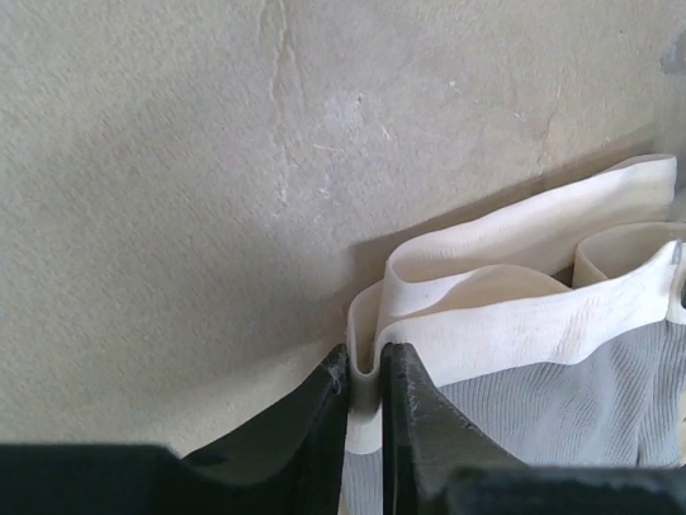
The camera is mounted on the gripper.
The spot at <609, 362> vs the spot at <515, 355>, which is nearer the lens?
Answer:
the spot at <515, 355>
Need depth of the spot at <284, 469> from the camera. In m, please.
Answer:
approximately 0.07 m
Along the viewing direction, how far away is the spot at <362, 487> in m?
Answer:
approximately 0.18 m
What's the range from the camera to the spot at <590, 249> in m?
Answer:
approximately 0.18 m
